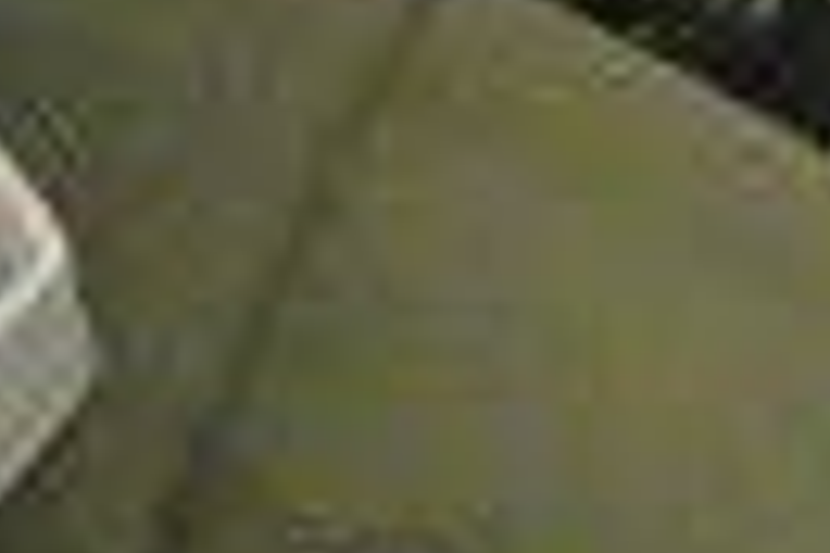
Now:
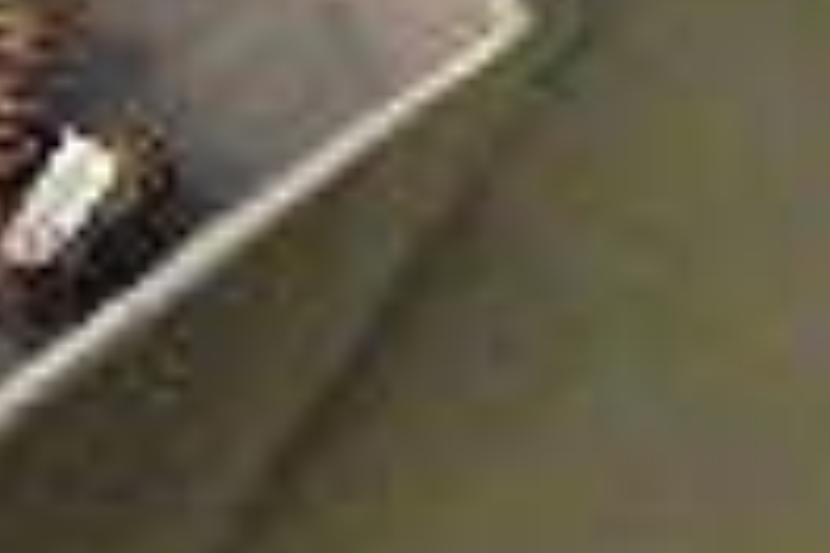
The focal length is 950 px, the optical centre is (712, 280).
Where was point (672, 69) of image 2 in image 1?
[423, 233]
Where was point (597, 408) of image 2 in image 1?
out of view
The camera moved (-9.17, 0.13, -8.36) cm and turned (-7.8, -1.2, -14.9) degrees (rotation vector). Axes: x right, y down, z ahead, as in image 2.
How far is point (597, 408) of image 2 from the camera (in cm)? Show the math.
In image 1: out of view, so can't triangulate
Estimated depth: about 49.6 cm
